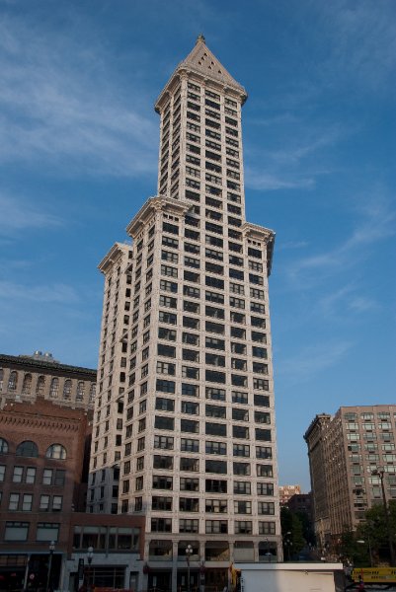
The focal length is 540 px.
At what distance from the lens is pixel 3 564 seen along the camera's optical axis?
184ft

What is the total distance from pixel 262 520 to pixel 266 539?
2442mm

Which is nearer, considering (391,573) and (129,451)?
(391,573)

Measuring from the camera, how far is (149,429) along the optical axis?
7262 centimetres

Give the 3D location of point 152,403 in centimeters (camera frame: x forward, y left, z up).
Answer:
(7438, 622, -1467)

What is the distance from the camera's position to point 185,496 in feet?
235

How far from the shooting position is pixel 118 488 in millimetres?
79125

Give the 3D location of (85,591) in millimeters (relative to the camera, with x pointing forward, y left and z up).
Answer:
(41250, 8550, -22462)

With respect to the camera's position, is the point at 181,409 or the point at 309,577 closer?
the point at 309,577

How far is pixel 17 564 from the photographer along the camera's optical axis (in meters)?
56.7

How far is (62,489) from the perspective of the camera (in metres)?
60.8

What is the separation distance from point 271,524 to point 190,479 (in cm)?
1436

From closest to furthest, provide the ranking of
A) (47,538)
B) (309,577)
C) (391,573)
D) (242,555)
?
1. (309,577)
2. (391,573)
3. (47,538)
4. (242,555)

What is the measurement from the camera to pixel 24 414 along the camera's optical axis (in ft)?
201

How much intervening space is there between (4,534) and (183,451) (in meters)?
25.5

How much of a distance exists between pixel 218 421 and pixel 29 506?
29.6m

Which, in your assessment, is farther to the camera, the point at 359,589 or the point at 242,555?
the point at 242,555

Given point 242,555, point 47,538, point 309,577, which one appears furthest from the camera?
point 242,555

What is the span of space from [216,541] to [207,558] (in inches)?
99.1

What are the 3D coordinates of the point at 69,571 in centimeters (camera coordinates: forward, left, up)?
(6066, 1434, -3082)

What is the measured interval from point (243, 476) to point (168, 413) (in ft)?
47.2

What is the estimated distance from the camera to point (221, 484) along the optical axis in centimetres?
7538

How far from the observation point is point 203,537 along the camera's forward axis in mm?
71000
